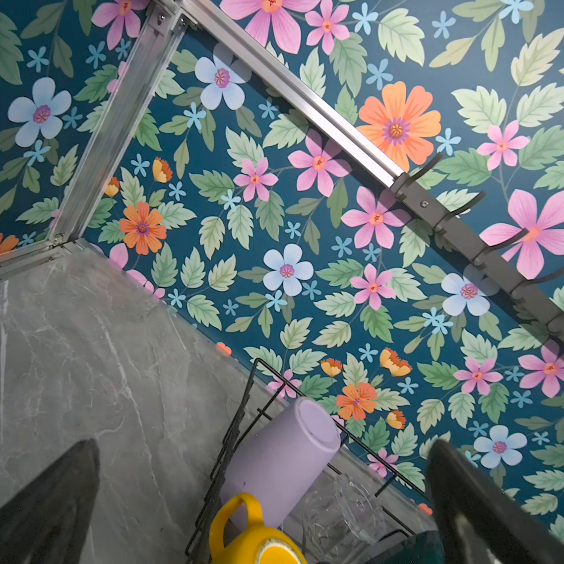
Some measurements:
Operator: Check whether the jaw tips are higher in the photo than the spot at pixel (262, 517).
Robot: Yes.
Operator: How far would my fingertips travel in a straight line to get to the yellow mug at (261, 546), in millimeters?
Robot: I estimate 204 millimeters.
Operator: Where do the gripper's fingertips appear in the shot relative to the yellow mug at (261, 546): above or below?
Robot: In the shot, the gripper's fingertips are above the yellow mug at (261, 546).
